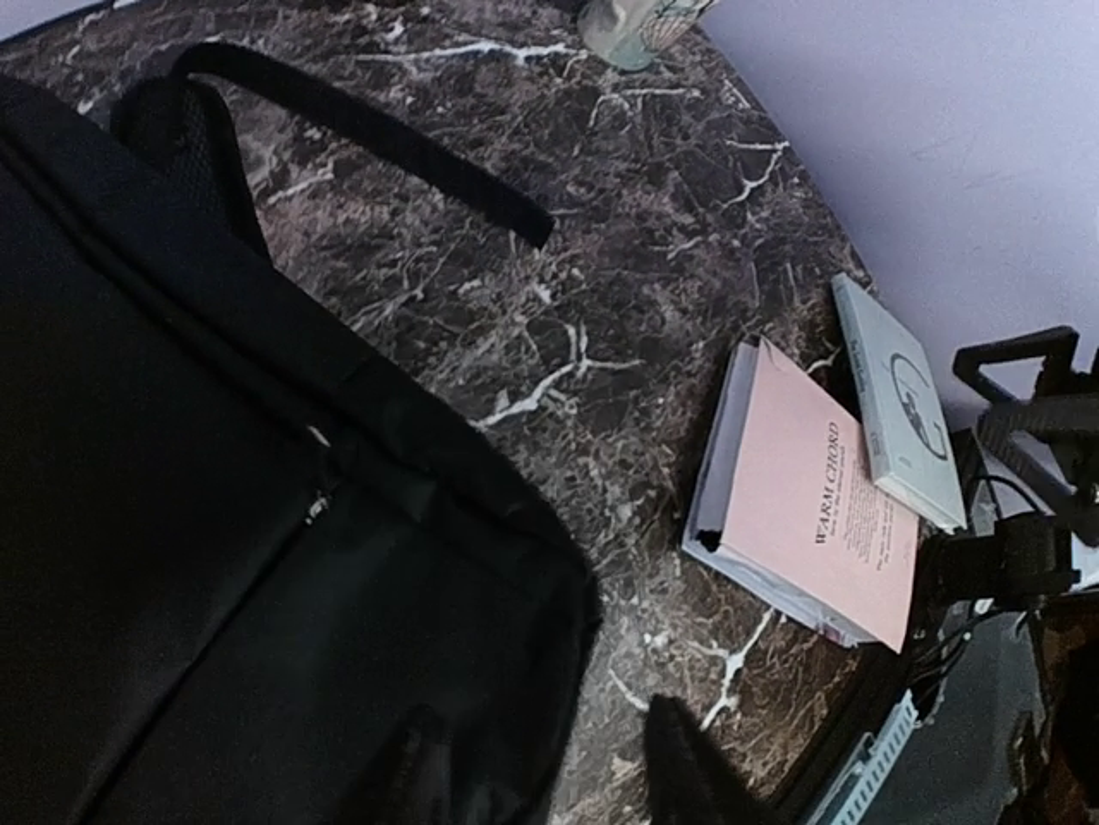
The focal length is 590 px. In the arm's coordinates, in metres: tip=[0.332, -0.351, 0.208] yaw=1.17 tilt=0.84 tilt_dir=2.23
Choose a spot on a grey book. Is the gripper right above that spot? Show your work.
Grey book: at (910, 451)
Where the gripper would land: (369, 645)
Gap right in the image: about 0.400 m
Gap up in the image: about 0.111 m
Image right, in the arm's axes = (cos(yaw), sin(yaw)) = (cos(1.17), sin(1.17)) = (0.390, 0.921)
Image up, in the arm's axes = (-sin(yaw), cos(yaw)) = (-0.921, 0.390)
Move = gap right * image right + gap up * image up = 0.400 * (0.390, 0.921) + 0.111 * (-0.921, 0.390) = (0.054, 0.412) m
Target = tip + move = (0.332, -0.351) + (0.054, 0.412) = (0.386, 0.061) m
Distance to move = sqrt(0.054^2 + 0.412^2) = 0.416 m
Lined up (within 0.02 m)? 0.416 >= 0.02, so no
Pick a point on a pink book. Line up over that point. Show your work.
Pink book: at (818, 542)
Where the gripper would land: (369, 645)
Gap right in the image: about 0.276 m
Gap up in the image: about 0.044 m
Image right, in the arm's axes = (cos(yaw), sin(yaw)) = (cos(1.17), sin(1.17)) = (0.390, 0.921)
Image up, in the arm's axes = (-sin(yaw), cos(yaw)) = (-0.921, 0.390)
Move = gap right * image right + gap up * image up = 0.276 * (0.390, 0.921) + 0.044 * (-0.921, 0.390) = (0.067, 0.271) m
Target = tip + move = (0.332, -0.351) + (0.067, 0.271) = (0.399, -0.080) m
Distance to move = sqrt(0.067^2 + 0.271^2) = 0.279 m
Lined up to begin with (within 0.02 m)? 0.279 >= 0.02, so no
